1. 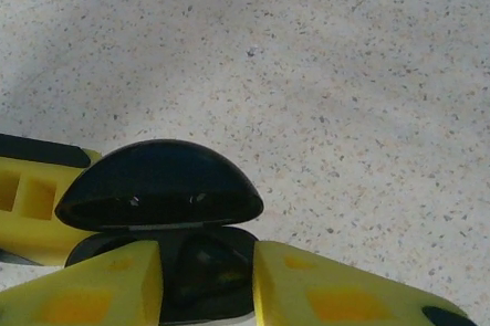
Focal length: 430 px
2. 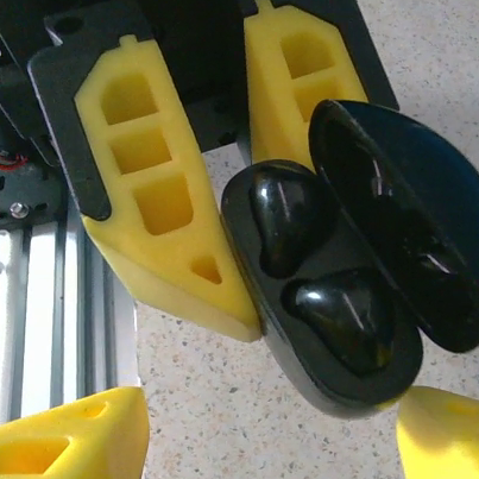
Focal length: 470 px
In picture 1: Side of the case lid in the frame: left.
